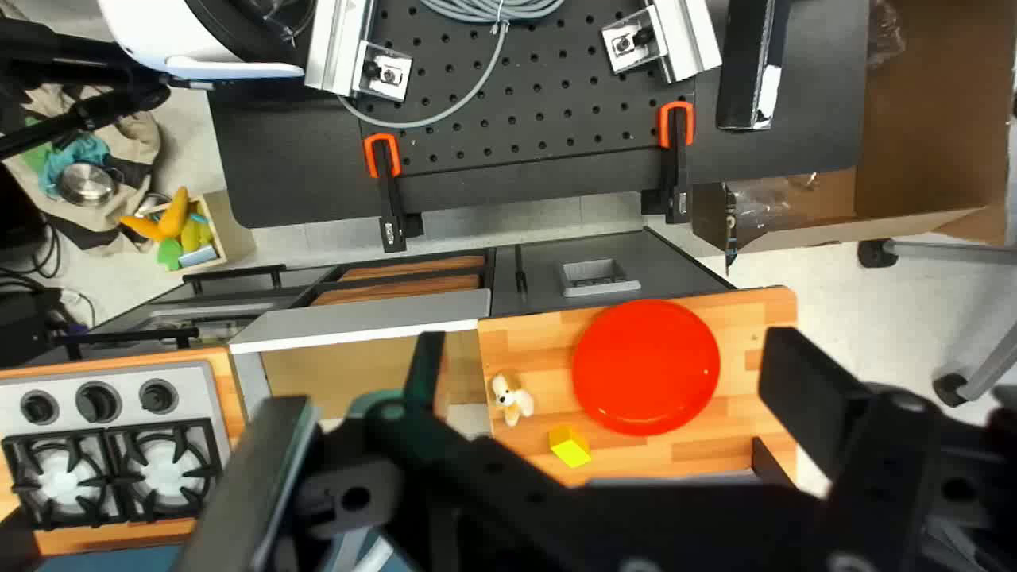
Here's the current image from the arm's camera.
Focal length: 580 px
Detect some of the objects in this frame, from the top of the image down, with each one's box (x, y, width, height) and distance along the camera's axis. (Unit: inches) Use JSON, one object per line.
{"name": "cardboard box", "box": [693, 0, 324, 252], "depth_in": 40.4}
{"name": "black rectangular box", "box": [717, 0, 74, 130], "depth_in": 21.0}
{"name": "orange black clamp", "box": [642, 101, 53, 123], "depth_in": 23.0}
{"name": "orange black clamp", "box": [364, 133, 59, 120], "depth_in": 22.7}
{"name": "teal cloth", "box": [40, 134, 70, 65], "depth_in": 45.9}
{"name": "metal bowl", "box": [58, 163, 58, 45], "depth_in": 46.2}
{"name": "cardboard box", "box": [145, 190, 111, 84], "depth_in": 47.0}
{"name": "red plate", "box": [573, 300, 147, 135], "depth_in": 28.3}
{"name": "toy gas stove", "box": [0, 362, 229, 168], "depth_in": 30.1}
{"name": "small plush dog", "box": [491, 374, 44, 53], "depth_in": 28.1}
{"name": "yellow block", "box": [549, 425, 43, 43], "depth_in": 28.3}

